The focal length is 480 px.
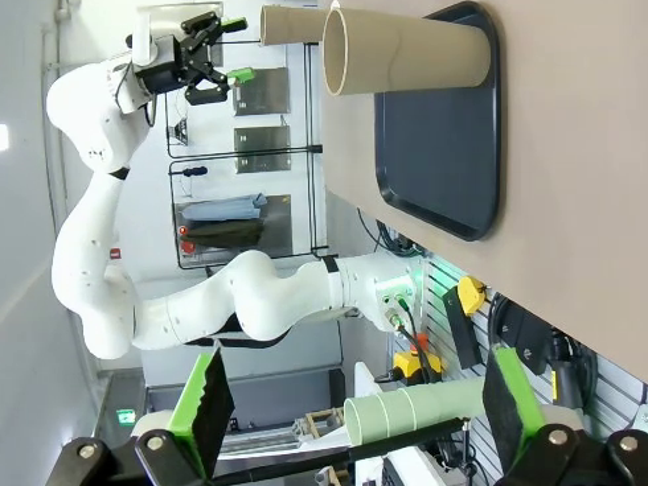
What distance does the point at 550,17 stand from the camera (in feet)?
1.140

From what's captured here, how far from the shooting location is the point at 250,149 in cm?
417.2

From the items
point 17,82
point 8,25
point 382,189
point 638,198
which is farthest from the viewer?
point 17,82

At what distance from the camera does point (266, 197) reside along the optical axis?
4294 millimetres

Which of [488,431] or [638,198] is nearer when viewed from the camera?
[638,198]

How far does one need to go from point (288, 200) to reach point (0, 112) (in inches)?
102.10

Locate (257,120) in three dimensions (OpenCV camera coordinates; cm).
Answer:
(-59.7, -107.9, 414.2)

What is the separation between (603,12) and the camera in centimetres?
28.8

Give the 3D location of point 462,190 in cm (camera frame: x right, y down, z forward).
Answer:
(16.0, -6.0, 54.0)

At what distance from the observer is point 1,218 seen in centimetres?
295.1

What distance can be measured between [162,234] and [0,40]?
2.251m

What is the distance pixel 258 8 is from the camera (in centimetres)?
404.3

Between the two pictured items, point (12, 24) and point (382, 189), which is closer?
point (382, 189)

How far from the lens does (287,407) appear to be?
4.906m

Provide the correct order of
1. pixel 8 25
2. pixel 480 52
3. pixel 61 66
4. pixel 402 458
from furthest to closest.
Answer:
pixel 61 66
pixel 8 25
pixel 402 458
pixel 480 52

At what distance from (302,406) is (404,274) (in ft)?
14.066

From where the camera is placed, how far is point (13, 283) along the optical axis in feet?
10.082

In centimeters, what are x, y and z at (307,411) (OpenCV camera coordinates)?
(-18.8, 181.0, 495.5)

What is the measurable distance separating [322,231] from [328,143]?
338.2 cm

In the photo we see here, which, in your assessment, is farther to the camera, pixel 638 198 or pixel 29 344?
pixel 29 344

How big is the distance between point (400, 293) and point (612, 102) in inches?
28.93

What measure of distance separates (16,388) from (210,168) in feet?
8.100

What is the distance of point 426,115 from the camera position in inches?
23.63
